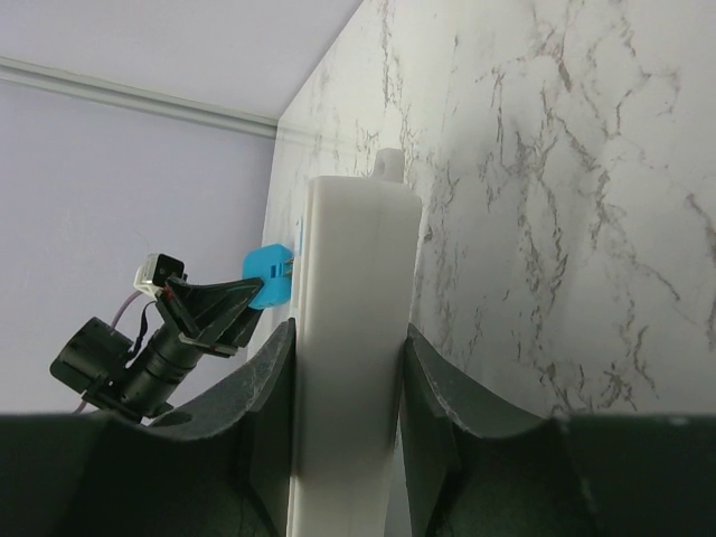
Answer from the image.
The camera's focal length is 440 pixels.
Question: Determine whether the spot at (139, 52) or the spot at (215, 214) is closer to the camera.
Answer: The spot at (139, 52).

Question: nearer the camera? the spot at (657, 364) or the spot at (168, 332)
Answer: The spot at (657, 364).

Question: The spot at (176, 374) and the spot at (467, 40): which of them is farther from the lens?
Answer: The spot at (176, 374).

Question: Say the depth of the spot at (705, 406).
Answer: 0.081 m.

Question: Work out how far the spot at (139, 52) is from the spot at (467, 40).
Answer: 0.487 m.

